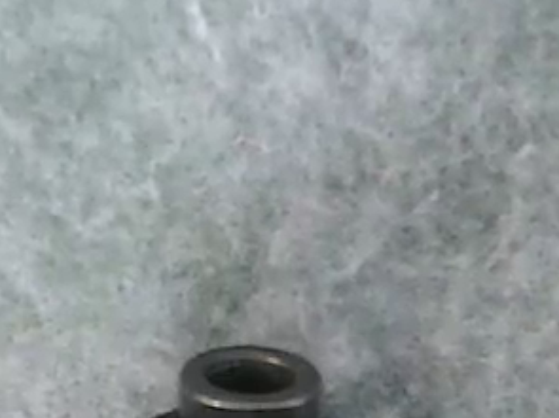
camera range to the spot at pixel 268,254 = 127mm.
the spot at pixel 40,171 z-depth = 126mm.
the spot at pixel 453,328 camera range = 127mm.
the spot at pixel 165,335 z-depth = 127mm.
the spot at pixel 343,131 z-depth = 126mm.
